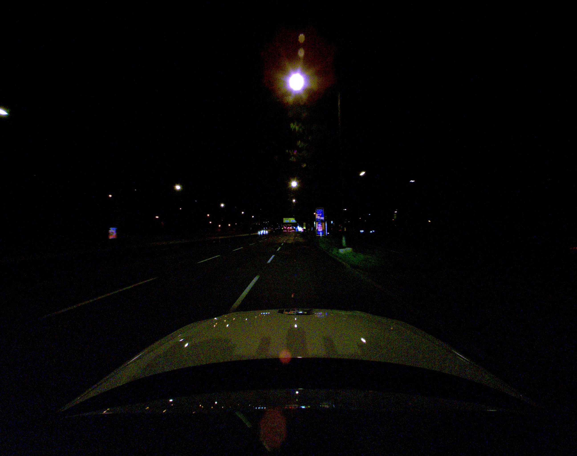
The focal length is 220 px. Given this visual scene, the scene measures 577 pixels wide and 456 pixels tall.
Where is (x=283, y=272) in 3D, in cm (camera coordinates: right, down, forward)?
(-30, 157, 755)

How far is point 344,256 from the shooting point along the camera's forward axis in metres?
10.3

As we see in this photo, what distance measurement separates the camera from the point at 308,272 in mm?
7587

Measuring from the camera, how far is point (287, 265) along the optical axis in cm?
899

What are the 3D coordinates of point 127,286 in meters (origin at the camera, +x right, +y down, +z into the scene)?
(-4.30, 1.55, 5.62)

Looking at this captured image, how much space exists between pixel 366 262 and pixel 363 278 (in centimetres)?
200

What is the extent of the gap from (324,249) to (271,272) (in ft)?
27.0

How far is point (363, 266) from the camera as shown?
8196 mm

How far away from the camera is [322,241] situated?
20269 millimetres

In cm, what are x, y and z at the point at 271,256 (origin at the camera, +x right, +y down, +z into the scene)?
(-118, 163, 1216)

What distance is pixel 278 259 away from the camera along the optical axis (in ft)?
35.3

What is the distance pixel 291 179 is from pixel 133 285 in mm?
13714

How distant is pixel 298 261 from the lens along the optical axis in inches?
393

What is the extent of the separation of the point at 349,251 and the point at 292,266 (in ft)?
9.21

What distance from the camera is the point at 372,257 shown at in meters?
8.79

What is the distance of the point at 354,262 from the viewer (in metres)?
8.90
